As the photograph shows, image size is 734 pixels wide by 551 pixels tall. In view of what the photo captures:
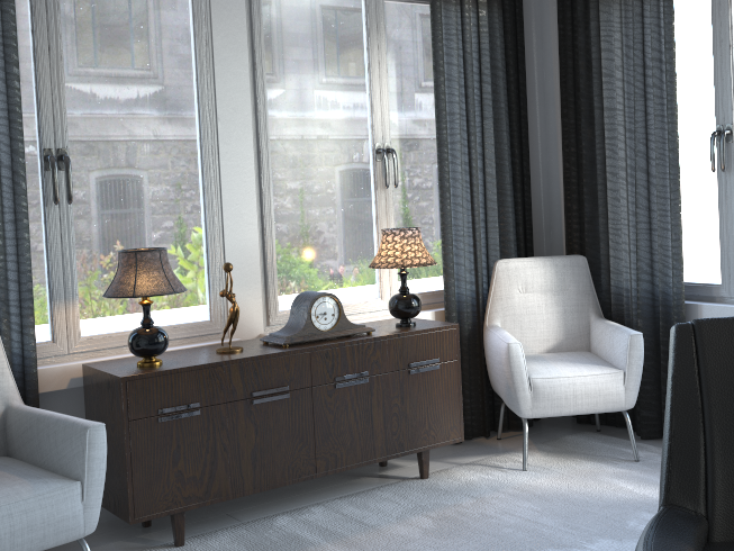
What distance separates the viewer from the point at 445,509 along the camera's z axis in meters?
3.64

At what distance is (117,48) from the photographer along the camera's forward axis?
3733 millimetres

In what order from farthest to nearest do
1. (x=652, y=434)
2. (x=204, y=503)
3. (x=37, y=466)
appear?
1. (x=652, y=434)
2. (x=204, y=503)
3. (x=37, y=466)

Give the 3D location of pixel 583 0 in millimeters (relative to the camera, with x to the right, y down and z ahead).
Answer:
(1006, -1275, 4518)

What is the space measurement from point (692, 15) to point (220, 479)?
2.75 m

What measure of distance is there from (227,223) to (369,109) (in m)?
0.85

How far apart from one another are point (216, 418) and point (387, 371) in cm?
72

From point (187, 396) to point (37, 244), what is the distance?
0.79 metres

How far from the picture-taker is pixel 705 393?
7.60 feet

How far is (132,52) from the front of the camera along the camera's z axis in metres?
3.76

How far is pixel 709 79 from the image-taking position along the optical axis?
4.17 metres

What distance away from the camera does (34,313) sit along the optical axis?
3470 millimetres

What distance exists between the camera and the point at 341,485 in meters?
4.03

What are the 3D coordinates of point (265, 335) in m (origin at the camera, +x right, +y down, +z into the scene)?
(-0.40, 0.24, 4.05)

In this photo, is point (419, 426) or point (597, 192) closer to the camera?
point (419, 426)

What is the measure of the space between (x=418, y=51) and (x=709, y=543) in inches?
113

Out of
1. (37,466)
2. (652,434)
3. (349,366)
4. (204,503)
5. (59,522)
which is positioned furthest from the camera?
(652,434)

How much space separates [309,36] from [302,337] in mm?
1322

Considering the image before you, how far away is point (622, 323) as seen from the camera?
14.9ft

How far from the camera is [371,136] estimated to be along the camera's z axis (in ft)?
14.3

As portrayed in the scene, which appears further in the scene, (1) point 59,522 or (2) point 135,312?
(2) point 135,312

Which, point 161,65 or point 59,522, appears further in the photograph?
point 161,65

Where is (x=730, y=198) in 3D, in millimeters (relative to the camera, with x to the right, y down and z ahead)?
(1535, -324, 4117)
